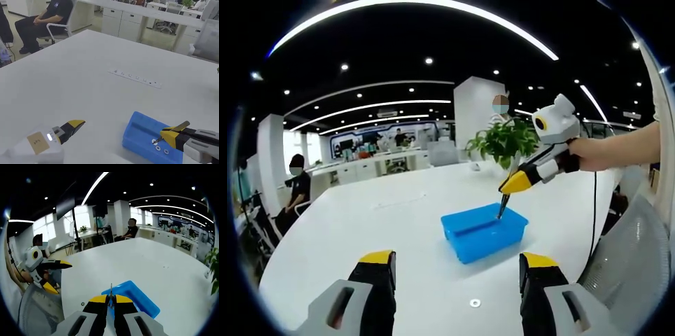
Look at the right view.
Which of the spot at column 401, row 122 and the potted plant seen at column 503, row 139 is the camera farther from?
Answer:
The spot at column 401, row 122.
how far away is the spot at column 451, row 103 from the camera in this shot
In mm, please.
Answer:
4737 mm.
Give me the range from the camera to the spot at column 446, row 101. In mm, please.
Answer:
4560 mm.
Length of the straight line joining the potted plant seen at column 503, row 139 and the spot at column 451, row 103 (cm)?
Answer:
484.4 cm.
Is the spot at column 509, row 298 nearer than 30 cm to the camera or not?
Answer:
Yes.
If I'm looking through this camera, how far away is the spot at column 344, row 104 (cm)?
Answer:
307.8 cm.
